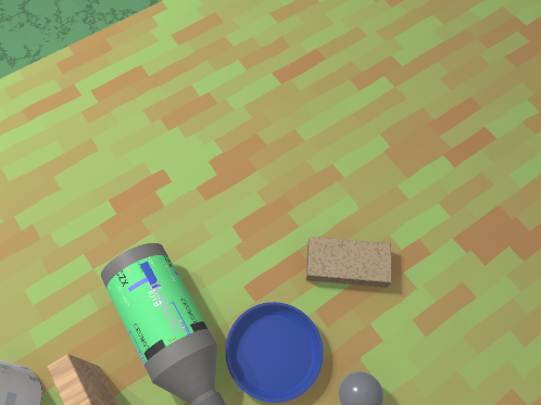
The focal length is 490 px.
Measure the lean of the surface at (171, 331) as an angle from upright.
84 deg
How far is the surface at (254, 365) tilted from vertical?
90 deg
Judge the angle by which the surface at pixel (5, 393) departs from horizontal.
90 deg
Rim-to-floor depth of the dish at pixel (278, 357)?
1.5 cm
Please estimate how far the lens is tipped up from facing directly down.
25 deg
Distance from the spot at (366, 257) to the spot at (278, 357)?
14.1 cm
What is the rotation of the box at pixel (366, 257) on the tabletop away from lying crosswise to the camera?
4 deg
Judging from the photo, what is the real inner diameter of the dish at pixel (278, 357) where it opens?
9.4 cm
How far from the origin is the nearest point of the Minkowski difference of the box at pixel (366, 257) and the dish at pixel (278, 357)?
3.6 cm
